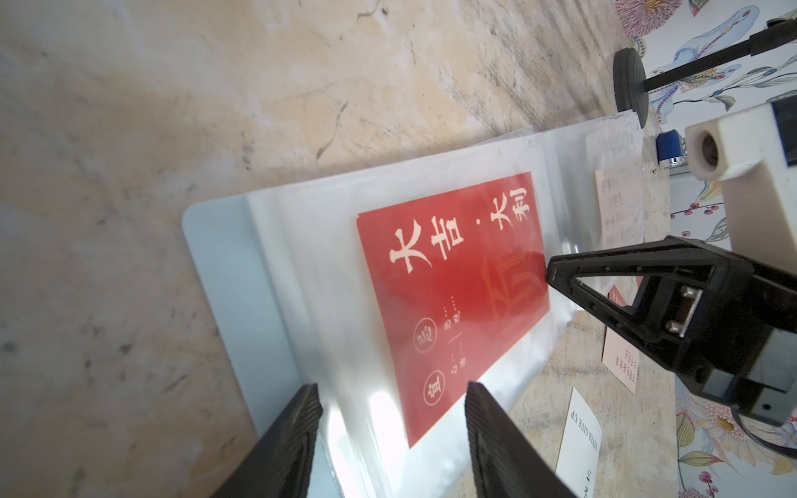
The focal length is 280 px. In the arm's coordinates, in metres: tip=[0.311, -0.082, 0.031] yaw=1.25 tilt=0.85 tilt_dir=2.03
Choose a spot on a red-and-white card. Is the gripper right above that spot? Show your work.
Red-and-white card: pixel (455, 255)
Where the gripper would land: (373, 388)
Offset right in the picture ≈ 0.043 m
Offset up in the picture ≈ 0.049 m
Picture right, in the arm's axes = (cos(yaw), sin(yaw)) = (cos(1.25), sin(1.25)) = (0.315, 0.949)
Picture up, in the arm's axes = (-sin(yaw), cos(yaw)) = (-0.949, 0.315)
Move = offset right × picture right + offset up × picture up = 0.043 × (0.315, 0.949) + 0.049 × (-0.949, 0.315) = (-0.033, 0.056) m
Goal = tip + move = (0.311, -0.082) + (-0.033, 0.056) = (0.278, -0.026) m
Distance to move = √((-0.033)² + 0.056²) = 0.065 m
Lined up (within 0.02 m)? 0.065 ≥ 0.02, so no
